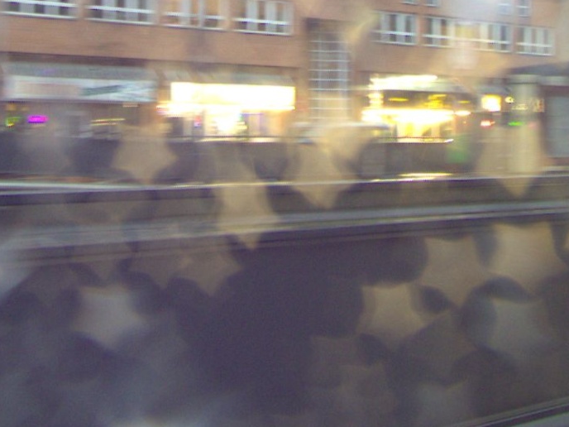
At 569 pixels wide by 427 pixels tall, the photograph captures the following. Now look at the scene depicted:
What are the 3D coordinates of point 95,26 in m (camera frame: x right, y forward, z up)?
(-7.05, 29.34, 6.67)

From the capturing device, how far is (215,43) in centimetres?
3909

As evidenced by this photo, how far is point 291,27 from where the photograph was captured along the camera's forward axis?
41.6m

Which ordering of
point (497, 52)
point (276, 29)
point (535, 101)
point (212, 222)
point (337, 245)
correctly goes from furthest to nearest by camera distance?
point (497, 52)
point (276, 29)
point (535, 101)
point (212, 222)
point (337, 245)

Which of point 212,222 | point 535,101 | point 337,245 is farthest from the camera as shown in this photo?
point 535,101

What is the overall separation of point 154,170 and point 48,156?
2.25 m

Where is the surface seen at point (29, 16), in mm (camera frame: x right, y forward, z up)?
(-11024, 33503, 8112)

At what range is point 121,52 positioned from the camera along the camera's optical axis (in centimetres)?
3710

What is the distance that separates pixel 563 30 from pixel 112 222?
4735 centimetres

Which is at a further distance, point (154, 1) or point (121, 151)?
point (154, 1)

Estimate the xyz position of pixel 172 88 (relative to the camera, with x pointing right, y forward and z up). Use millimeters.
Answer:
(-5269, 37368, 5587)

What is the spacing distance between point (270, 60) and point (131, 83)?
28.8 feet

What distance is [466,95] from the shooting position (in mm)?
40885

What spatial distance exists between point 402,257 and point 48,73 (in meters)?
27.7

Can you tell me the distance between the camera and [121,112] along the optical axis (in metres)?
37.5

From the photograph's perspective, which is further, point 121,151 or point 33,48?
point 33,48

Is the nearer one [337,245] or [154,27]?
[337,245]

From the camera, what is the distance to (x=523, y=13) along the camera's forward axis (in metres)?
51.7

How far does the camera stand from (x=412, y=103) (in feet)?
151

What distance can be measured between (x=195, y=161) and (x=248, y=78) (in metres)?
24.1

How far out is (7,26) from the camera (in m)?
33.0

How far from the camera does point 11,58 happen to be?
3343 cm

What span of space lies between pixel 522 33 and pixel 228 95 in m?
22.3
